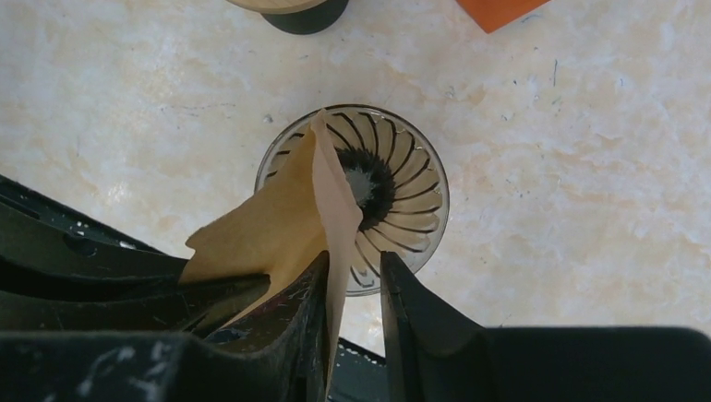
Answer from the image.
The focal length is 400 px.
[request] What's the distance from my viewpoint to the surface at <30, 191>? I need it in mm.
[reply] roughly 389mm
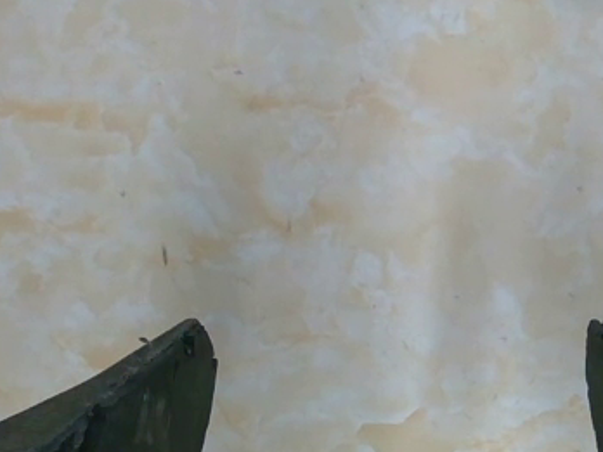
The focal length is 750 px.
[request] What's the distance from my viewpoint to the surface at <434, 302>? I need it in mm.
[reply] roughly 335mm
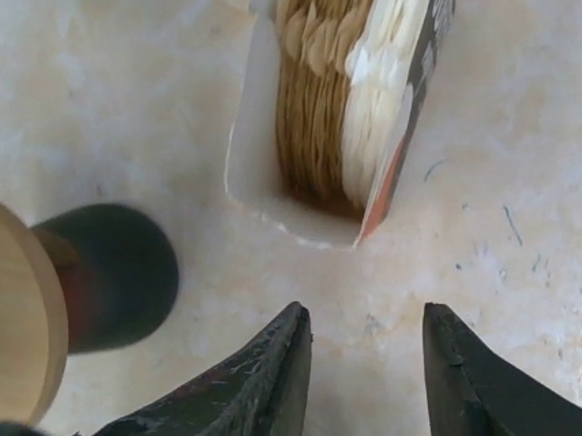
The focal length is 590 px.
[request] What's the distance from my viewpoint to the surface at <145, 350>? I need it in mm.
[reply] roughly 391mm
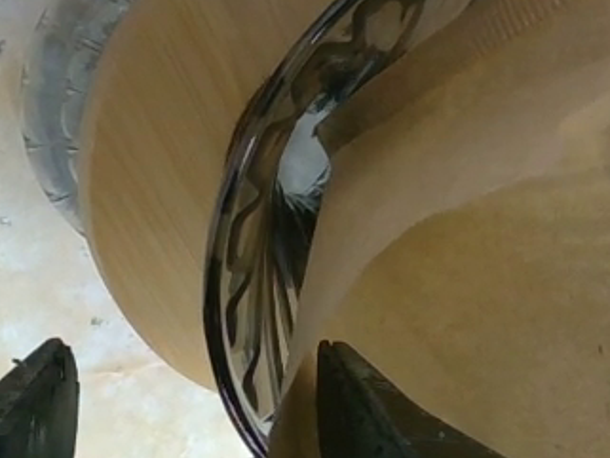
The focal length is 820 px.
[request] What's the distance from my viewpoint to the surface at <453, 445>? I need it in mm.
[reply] roughly 99mm
